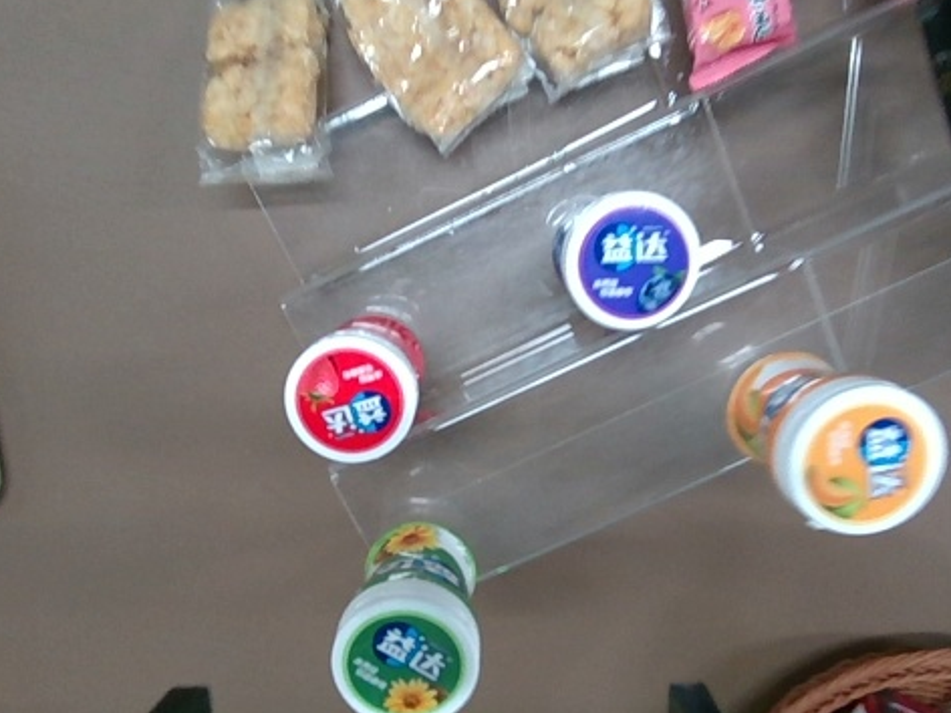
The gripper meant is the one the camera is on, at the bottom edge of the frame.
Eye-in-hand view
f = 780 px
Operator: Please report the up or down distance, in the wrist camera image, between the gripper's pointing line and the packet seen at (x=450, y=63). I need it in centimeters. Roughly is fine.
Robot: 21 up
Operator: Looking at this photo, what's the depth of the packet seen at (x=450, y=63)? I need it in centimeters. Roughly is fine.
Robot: 41
